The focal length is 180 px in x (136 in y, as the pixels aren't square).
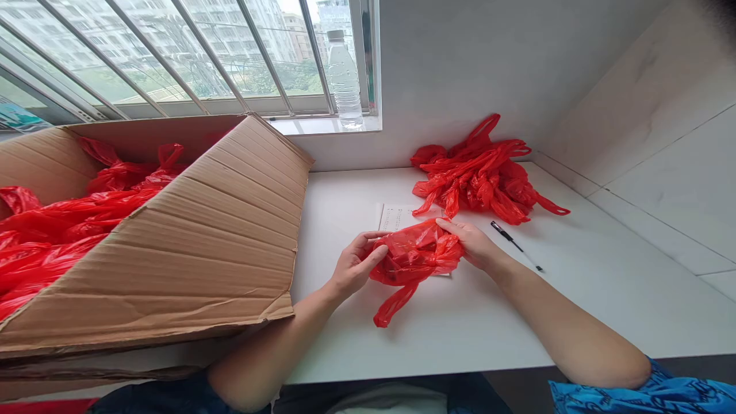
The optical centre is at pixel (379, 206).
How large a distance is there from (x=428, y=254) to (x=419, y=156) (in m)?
0.404

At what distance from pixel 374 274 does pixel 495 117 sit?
0.593 meters

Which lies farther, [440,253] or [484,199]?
[484,199]

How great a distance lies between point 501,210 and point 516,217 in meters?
0.034

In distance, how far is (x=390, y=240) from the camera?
0.276 meters

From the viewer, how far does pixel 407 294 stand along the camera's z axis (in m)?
0.280

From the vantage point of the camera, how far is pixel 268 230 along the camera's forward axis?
0.947 ft

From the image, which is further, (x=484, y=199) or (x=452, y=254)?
(x=484, y=199)

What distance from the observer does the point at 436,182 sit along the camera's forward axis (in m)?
0.444

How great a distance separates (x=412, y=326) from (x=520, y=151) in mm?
643

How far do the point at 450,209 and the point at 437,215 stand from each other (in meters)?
0.057

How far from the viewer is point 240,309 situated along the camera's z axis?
0.202 m

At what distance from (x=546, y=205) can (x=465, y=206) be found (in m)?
0.174

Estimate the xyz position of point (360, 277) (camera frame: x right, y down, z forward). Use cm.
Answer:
(-2.6, 13.2, 25.4)

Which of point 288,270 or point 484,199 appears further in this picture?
point 484,199

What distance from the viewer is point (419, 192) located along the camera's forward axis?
47.4cm

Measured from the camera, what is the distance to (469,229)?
30.7 centimetres

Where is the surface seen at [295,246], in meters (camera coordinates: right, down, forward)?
(-0.150, 0.095, 0.325)

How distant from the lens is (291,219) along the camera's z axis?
35.2cm

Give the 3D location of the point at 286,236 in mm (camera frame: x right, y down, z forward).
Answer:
(-164, 71, 320)

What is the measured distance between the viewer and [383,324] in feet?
0.830
